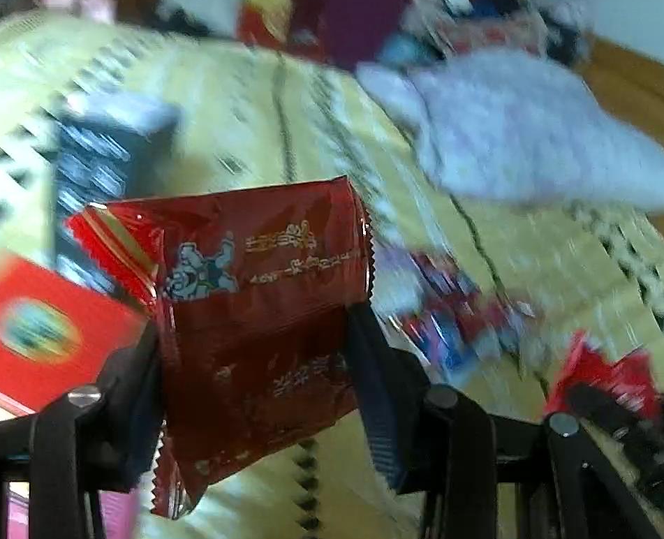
Query: I need to know if the dark-red packet at 263,298 is closer than 1.7in to the camera. (Y/N)
Result: N.
Query: I need to know if the spot at 137,404 is closer than 6in to the camera. (Y/N)
Result: Y.
Query: I need to know if the spot at 129,480 is closer than 4in to the camera. (Y/N)
Result: Y.
Query: I need to know if the spot at 334,214 is closer than 3in to the camera. (Y/N)
Result: N.
Query: I need to know if the spot at 7,1 is closer than 100in to the camera. (Y/N)
Result: Y.
Query: I need to know if the spot at 79,454 is closer than 1.4in to the camera. (Y/N)
Result: N.
